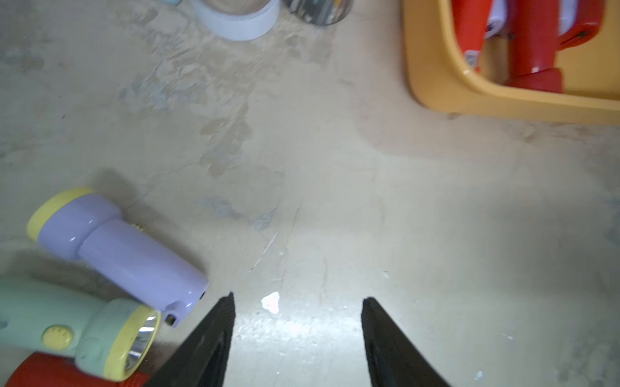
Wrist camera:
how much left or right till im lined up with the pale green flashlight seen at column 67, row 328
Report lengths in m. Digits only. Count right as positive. -0.156
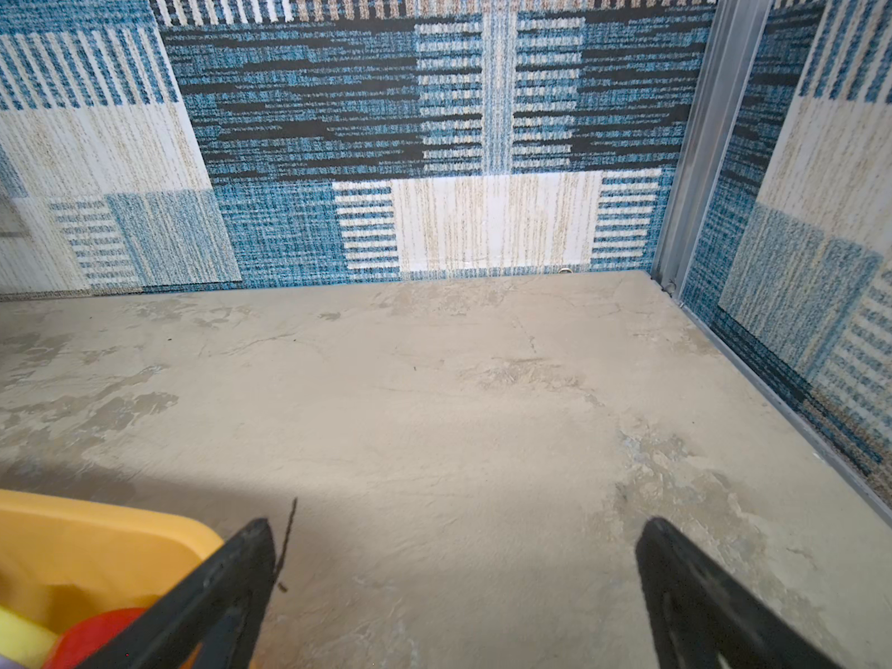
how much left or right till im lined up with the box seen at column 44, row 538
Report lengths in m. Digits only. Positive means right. -0.178
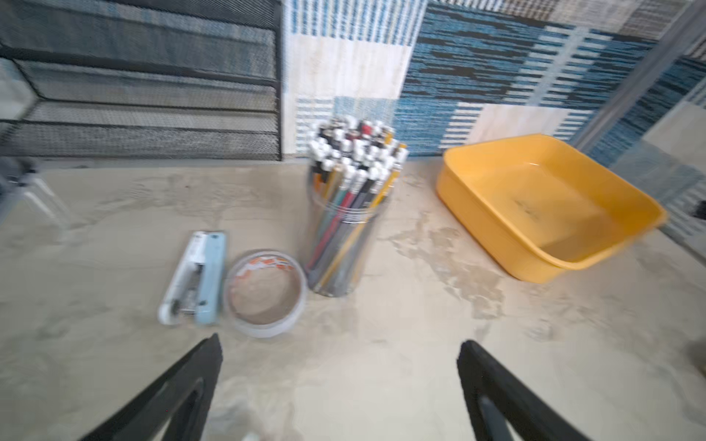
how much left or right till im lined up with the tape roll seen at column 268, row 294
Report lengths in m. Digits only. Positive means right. -0.090
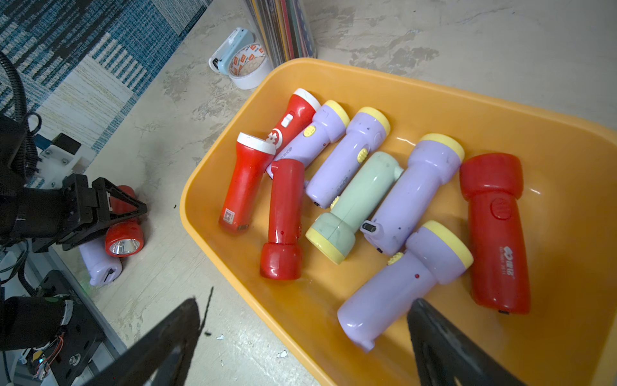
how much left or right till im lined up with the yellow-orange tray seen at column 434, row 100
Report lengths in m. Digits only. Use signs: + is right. +0.127
